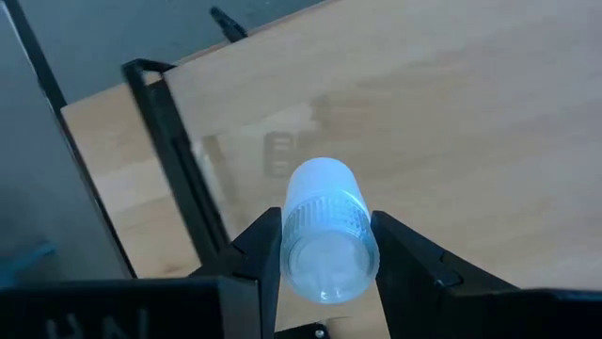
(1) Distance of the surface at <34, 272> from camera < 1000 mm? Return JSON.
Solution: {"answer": false}
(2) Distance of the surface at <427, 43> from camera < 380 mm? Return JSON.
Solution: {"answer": true}
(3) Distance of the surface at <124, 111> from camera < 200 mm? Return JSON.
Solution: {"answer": false}
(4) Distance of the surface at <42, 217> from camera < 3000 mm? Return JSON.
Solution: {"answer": true}
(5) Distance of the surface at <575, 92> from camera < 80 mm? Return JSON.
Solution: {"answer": false}
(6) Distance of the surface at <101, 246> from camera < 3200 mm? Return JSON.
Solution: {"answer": true}
